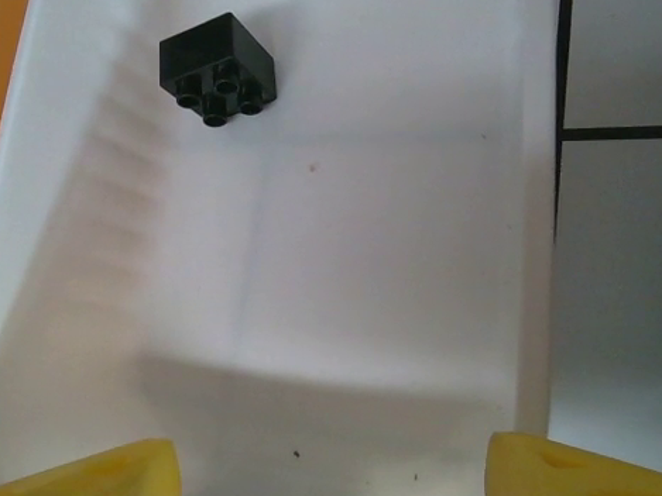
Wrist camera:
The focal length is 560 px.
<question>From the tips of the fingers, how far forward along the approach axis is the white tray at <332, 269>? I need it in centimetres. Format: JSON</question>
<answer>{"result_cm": 9.9}</answer>
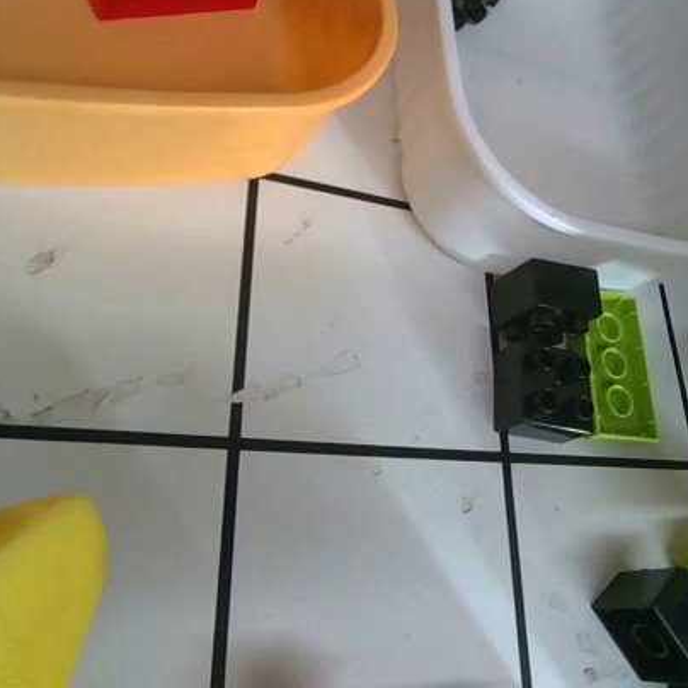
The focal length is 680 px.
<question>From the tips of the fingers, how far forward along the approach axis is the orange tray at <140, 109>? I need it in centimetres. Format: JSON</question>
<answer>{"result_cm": 9.9}</answer>
